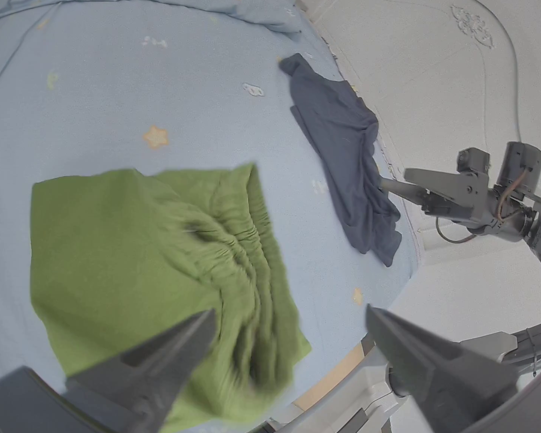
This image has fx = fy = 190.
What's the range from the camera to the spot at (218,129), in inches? roughly 11.8 inches
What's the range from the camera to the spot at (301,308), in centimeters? roughly 28.6 centimeters
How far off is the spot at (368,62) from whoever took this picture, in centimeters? roughly 62.5 centimeters
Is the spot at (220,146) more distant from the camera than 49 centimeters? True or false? false
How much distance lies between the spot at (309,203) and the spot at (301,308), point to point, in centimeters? roughly 18.6 centimeters
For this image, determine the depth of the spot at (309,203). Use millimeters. roughly 358 millimeters
